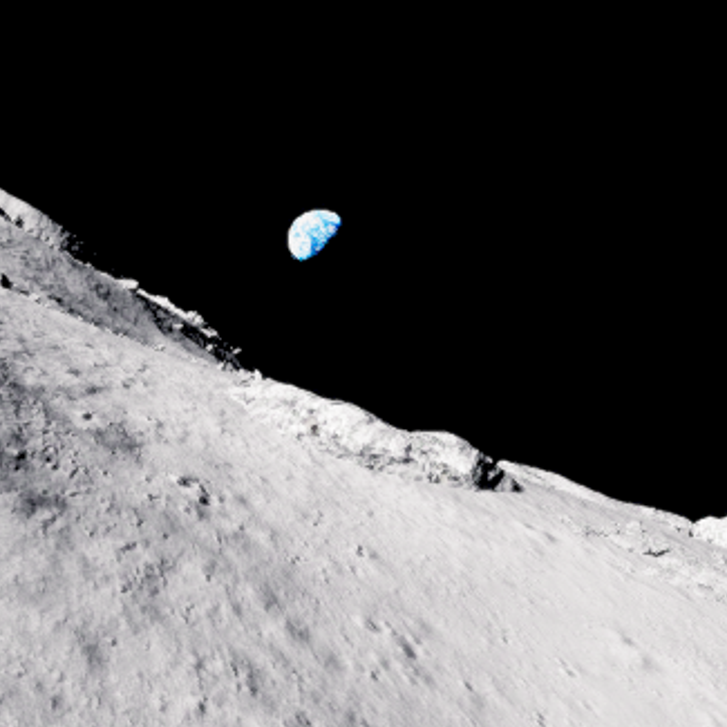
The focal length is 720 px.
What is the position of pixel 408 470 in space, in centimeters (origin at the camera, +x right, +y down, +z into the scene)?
(208, 514, 3313)

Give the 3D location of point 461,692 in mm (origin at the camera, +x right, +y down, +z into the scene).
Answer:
(2264, 7641, 16237)

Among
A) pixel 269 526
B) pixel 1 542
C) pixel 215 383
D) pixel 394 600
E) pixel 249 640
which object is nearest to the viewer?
pixel 1 542

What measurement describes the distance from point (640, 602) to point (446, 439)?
2982cm

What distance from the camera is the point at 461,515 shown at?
2976cm

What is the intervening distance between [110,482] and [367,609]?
25.2 feet

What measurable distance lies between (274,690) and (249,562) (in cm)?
518

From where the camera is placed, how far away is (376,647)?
54.9 feet

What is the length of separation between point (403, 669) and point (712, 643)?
1317cm

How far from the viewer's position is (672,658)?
71.1 ft

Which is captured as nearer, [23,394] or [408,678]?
[408,678]

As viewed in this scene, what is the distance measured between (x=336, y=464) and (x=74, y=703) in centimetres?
2191

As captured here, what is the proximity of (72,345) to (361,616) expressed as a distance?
24.8m

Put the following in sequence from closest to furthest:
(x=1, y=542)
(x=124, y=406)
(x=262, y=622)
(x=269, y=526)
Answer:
1. (x=1, y=542)
2. (x=262, y=622)
3. (x=269, y=526)
4. (x=124, y=406)

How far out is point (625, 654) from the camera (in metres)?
21.1

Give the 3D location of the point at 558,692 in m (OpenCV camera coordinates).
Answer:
(4.93, 8.42, 17.89)

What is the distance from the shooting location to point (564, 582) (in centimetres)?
2538

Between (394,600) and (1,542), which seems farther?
(394,600)

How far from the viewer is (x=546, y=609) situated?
2257 cm

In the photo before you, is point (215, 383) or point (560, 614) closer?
point (560, 614)

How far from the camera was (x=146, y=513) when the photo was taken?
1838 centimetres

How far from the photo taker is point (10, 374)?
79.1 feet

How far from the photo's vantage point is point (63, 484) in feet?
57.6
